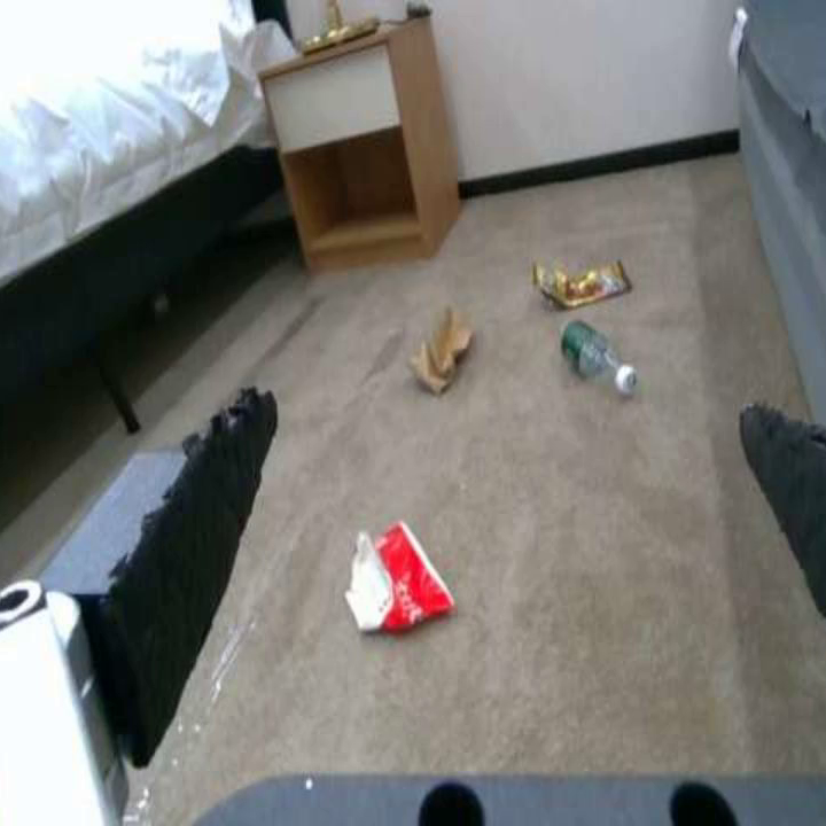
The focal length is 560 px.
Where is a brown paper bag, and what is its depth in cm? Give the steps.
Pixel: (442, 348)
Endpoints: (421, 386), (464, 322)
Span in pixels = √((464 - 421)² + (386 - 322)²) = 77 px
Actual span ≈ 15.2 cm
Depth = focal length · actual span / span in pixels = 560 · 15.2 / 77 = 110.5 cm
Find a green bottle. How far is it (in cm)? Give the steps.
Pixel: (594, 351)
Endpoints: (565, 327), (627, 396)
Span in pixels = √((627 - 565)² + (396 - 327)²) = 93 px
Actual span ≈ 14.8 cm
Depth = focal length · actual span / span in pixels = 560 · 14.8 / 93 = 89.1 cm
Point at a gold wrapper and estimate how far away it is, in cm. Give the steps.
Pixel: (581, 281)
Endpoints: (536, 286), (630, 284)
Span in pixels = √((630 - 536)² + (286 - 284)²) = 94 px
Actual span ≈ 19.7 cm
Depth = focal length · actual span / span in pixels = 560 · 19.7 / 94 = 117.4 cm
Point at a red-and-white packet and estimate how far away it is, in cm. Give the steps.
Pixel: (398, 581)
Endpoints: (345, 596), (432, 563)
Span in pixels = √((432 - 345)² + (596 - 563)²) = 93 px
Actual span ≈ 11.9 cm
Depth = focal length · actual span / span in pixels = 560 · 11.9 / 93 = 71.7 cm
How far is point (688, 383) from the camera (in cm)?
88.3
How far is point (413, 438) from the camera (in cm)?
95.6
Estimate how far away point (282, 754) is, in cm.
59.7
